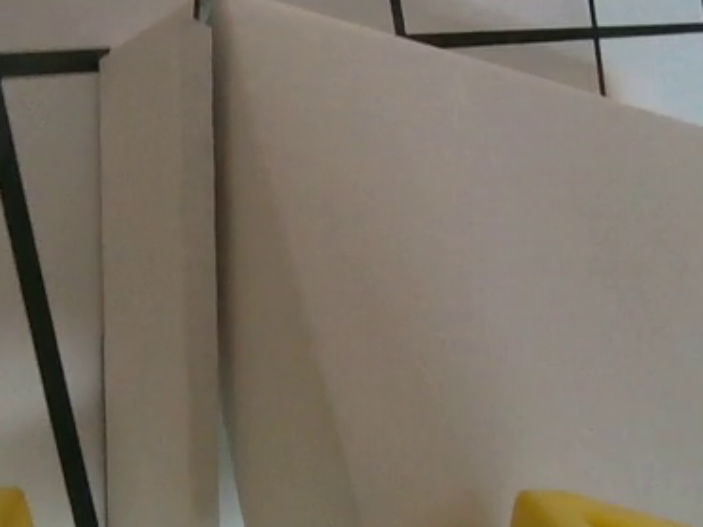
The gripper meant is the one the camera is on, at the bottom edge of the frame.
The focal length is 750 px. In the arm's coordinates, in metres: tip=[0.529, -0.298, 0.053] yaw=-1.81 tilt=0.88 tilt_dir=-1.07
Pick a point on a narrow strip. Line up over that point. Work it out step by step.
Narrow strip: at (159, 363)
Going straight down, the gripper lands at: (213, 506)
Gap right in the image ≈ -0.004 m
Gap up in the image ≈ 0.019 m
Image right, in the arm's axes = (cos(yaw), sin(yaw)) = (cos(-1.81), sin(-1.81)) = (-0.237, -0.972)
Image up, in the arm's axes = (-sin(yaw), cos(yaw)) = (0.972, -0.237)
Move = gap right × image right + gap up × image up = -0.004 × (-0.237, -0.972) + 0.019 × (0.972, -0.237) = (0.019, -0.001) m
New position = tip + move = (0.529, -0.298) + (0.019, -0.001) = (0.548, -0.299) m
Length of the move = √(0.019² + (-0.001)²) = 0.019 m
Lined up before moving (within 0.02 m)? 0.019 < 0.02, so yes
